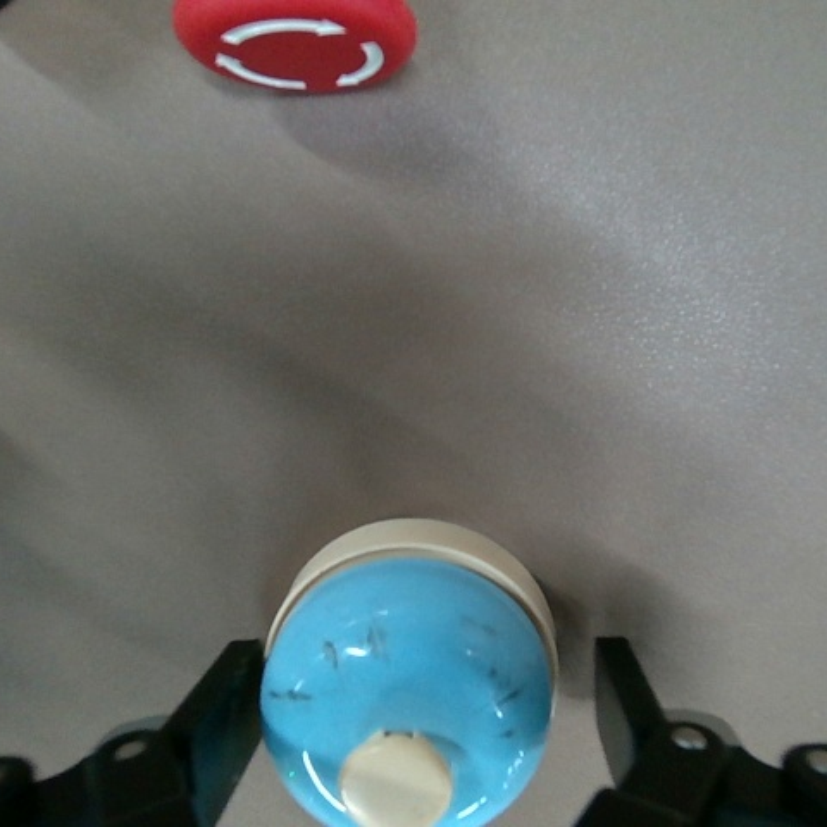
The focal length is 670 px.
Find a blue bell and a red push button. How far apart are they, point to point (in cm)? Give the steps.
Blue bell: pixel (409, 681), depth ≈ 11.8 cm
Red push button: pixel (298, 38), depth ≈ 10.4 cm
Gap in the image plane ≈ 10.7 cm
Depth gap = 11.8 - 10.4 = 1.4 cm
Total distance = √(gap in the image plane² + depth gap²) = √(10.7² + 1.4²) = 10.8 cm
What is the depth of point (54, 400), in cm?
14.1
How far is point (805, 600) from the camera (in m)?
0.149
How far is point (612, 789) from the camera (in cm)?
8.9
